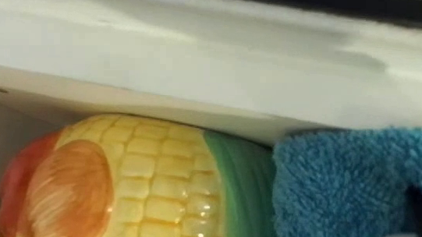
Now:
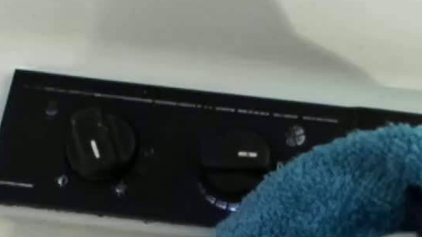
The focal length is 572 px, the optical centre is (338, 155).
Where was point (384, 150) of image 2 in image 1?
moved
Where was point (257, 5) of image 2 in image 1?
out of view
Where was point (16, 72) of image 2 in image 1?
out of view
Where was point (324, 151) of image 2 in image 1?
moved
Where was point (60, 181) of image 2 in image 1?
out of view
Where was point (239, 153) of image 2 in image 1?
out of view
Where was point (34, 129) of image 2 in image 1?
out of view
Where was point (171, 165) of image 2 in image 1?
out of view
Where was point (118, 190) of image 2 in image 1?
out of view
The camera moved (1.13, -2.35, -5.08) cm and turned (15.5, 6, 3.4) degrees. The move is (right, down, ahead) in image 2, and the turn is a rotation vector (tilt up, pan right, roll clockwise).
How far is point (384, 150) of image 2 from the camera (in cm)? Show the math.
In image 1: it moved, so can't triangulate
Depth by eye: about 16.2 cm
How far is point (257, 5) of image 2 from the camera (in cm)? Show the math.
In image 1: out of view, so can't triangulate
Depth by eye: about 20.1 cm
